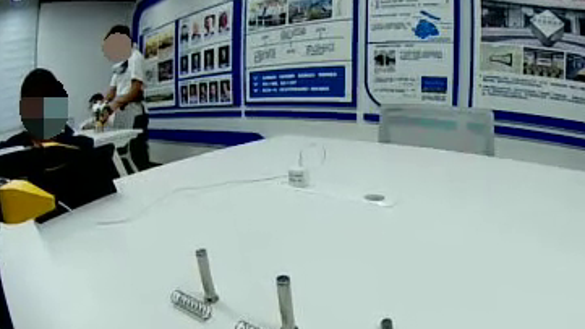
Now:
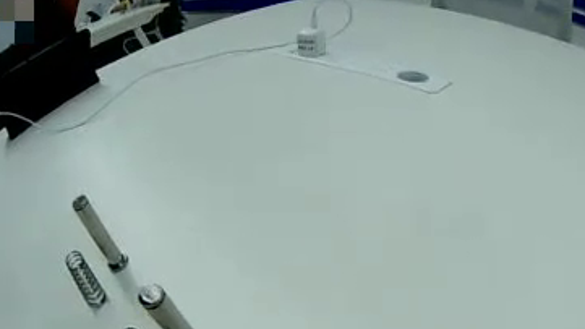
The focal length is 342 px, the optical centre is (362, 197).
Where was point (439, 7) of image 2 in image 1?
[386, 142]
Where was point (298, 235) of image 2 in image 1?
[332, 279]
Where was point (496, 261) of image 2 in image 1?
[443, 280]
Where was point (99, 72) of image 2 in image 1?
[115, 184]
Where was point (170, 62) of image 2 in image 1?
[186, 184]
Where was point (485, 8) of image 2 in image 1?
[423, 139]
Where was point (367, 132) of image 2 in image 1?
[355, 231]
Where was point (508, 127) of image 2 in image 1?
[443, 220]
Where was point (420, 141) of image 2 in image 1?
[389, 233]
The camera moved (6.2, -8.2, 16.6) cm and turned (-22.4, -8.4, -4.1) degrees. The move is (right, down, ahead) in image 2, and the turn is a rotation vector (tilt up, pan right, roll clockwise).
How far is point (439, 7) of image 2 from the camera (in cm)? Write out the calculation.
Match in image 1: (386, 142)
Lens distortion: too large to triangulate
Depth by eye ≈ 88.4 cm
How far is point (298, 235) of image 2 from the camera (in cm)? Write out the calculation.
Match in image 1: (332, 279)
Lens distortion: small
Without the rotation = (332, 279) rotated by (22.4, 8.4, 4.1) degrees = (382, 143)
Disparity in y = 143 − 235 = -92 px
Pixels from centre = 143 − 197 = -54 px
Depth = (focal length × move down − pixels from centre × move ahead) / disparity = (342 × (-8.2) − (-54) × 16.6) / (-92) = (-2804.4 − (-896.4)) / (-92) = -1908 / (-92) = 20.7 cm
